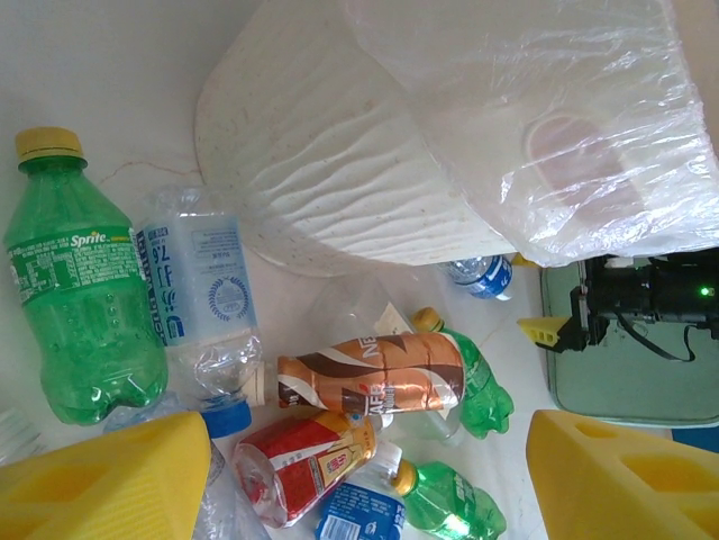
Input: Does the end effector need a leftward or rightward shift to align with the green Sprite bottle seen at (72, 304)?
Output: Left
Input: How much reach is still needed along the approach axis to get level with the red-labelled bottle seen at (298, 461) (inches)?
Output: Approx. 5.5 in
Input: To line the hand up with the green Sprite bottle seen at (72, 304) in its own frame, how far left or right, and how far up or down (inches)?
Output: Left 5.8 in and down 1.5 in
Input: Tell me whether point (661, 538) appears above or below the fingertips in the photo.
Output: Below
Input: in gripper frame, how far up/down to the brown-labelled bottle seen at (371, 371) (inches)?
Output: Down 5.1 in
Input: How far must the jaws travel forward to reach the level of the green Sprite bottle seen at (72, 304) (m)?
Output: Approx. 0.121 m
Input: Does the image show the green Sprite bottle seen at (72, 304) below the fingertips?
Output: No
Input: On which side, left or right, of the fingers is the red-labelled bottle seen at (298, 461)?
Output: Left
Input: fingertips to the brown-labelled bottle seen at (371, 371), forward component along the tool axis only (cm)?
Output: Approx. 18.2 cm
